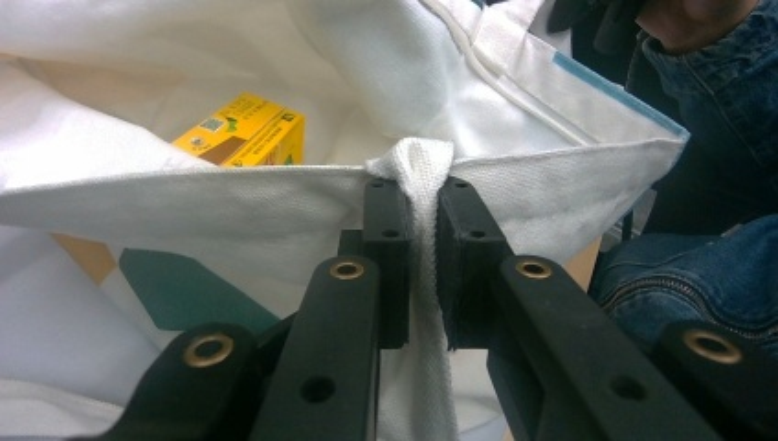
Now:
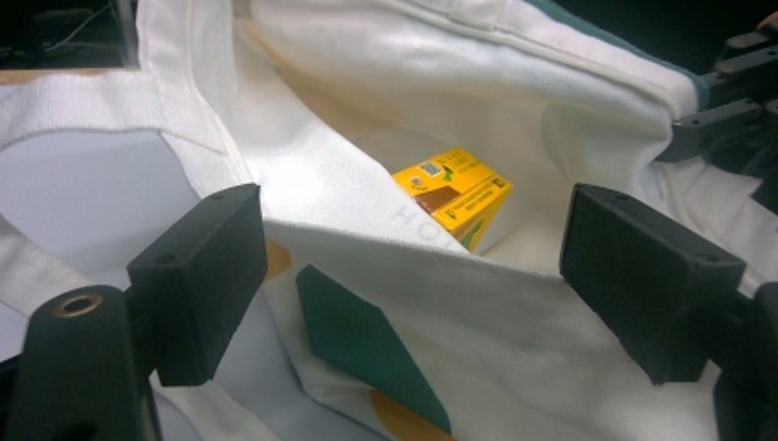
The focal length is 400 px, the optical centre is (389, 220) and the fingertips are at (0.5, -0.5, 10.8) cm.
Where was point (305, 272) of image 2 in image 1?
[124, 258]
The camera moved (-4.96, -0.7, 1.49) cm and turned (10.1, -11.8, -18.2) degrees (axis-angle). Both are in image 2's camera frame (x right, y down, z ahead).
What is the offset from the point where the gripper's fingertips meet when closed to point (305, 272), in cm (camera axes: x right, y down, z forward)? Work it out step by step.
Same point in image 1: (124, 258)
Lens distortion: small
Without the rotation = (124, 258) rotated by (-10.1, 11.8, 18.2) degrees = (217, 256)
Shift in x = 217 - 305 = -88 px
Pixels from centre = 217 - 389 = -172 px
Depth = (focal length × move right - pixels from centre × move ahead) / shift = (400 × (-4.96) - (-172) × 1.49) / (-88) = (-1984 - (-256.28)) / (-88) = -1727.72 / (-88) = 19.6 cm
Right of the camera = (x - centre x) × depth / focal length = (305 - 389) × 19.6 / 400 = -4.1 cm
Down from the camera = (y - centre y) × depth / focal length = (272 - 220) × 19.6 / 400 = 2.5 cm
From the fingertips = (right, down, depth) - fingertips = (-4.1, 2.5, 19.6) - (0.5, -0.5, 10.8) = (-4.6, 3.0, 8.8) cm
Would closing now pinch that exact spot? no
